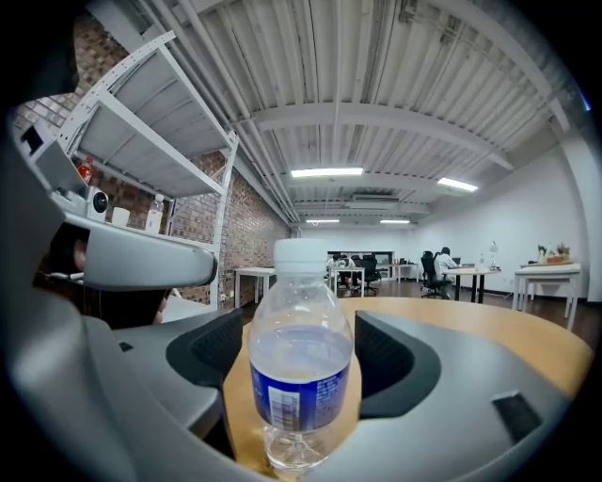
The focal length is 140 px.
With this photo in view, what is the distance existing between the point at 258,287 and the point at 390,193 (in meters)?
4.220

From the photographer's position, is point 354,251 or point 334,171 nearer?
point 334,171

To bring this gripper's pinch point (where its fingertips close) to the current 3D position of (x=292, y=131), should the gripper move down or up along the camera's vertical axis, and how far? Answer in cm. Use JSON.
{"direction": "up", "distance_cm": 172.7}

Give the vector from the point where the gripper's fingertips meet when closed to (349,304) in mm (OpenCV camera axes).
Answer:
(232, 246, 491)

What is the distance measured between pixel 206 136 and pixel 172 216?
0.713m

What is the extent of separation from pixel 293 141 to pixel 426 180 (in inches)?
124.81

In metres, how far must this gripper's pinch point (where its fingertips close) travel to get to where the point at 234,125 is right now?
2.057

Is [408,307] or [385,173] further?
[385,173]

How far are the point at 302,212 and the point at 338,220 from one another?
1.253m

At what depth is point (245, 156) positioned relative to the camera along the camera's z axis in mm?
2189

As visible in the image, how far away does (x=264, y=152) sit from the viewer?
188.0 centimetres

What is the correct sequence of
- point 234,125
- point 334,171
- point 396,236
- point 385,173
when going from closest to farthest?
point 234,125 → point 334,171 → point 385,173 → point 396,236

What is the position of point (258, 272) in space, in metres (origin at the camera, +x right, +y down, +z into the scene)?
(-0.628, 0.494, 2.032)

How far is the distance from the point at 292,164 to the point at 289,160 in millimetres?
133

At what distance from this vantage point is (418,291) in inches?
116.94

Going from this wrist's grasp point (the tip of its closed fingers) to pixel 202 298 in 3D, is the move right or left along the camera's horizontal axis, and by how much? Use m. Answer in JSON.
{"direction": "left", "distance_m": 1.109}

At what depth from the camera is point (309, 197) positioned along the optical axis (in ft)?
13.691

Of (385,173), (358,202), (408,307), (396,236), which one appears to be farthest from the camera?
(396,236)

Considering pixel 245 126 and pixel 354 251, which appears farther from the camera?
pixel 354 251

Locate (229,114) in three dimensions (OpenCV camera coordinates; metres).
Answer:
(-0.816, -1.432, 1.203)

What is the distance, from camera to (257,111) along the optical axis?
147.8 cm

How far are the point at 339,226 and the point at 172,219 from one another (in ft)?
14.714

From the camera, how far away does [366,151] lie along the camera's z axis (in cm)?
219.0

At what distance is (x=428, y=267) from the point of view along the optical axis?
7.690 feet

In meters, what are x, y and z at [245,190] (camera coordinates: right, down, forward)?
(-0.963, -0.849, 2.302)

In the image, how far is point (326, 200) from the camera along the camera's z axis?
12.638 feet

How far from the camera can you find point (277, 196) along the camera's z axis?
335.7cm
